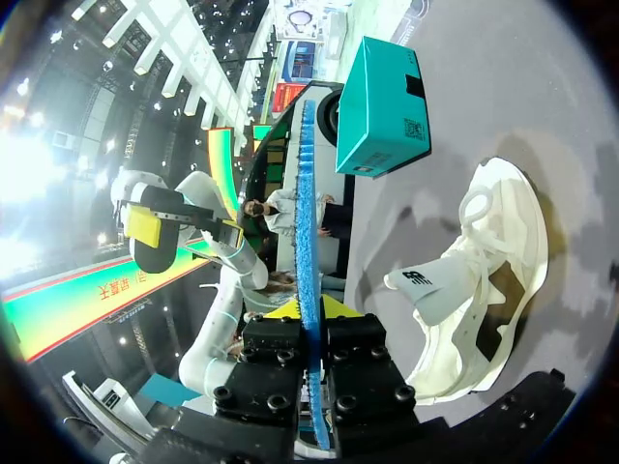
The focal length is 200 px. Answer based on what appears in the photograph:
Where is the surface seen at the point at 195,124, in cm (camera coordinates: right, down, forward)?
(-390.3, -324.9, 540.7)

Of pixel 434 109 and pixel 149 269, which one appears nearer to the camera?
pixel 149 269

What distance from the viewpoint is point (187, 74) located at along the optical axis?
13.886 feet

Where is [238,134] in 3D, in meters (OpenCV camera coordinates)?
(-2.515, -2.919, 6.079)

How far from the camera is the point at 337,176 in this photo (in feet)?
8.653

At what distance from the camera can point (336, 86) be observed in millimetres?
2612

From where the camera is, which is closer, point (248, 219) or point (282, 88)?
point (248, 219)

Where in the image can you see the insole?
(308,242)

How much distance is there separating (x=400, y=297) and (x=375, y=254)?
0.216 meters

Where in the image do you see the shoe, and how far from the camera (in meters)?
(474,291), 0.123 meters

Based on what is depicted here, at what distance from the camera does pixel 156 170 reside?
427.8 centimetres

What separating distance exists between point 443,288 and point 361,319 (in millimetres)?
82

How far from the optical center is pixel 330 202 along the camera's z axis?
101.05 inches

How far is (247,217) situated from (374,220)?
2.253m

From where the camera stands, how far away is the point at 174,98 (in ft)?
13.911

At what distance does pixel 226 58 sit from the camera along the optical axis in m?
5.601

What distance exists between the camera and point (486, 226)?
0.143 meters

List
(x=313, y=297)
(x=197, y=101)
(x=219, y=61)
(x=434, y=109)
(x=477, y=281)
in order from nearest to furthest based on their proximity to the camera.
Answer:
(x=313, y=297) → (x=477, y=281) → (x=434, y=109) → (x=197, y=101) → (x=219, y=61)

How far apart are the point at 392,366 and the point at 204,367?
1.788 feet
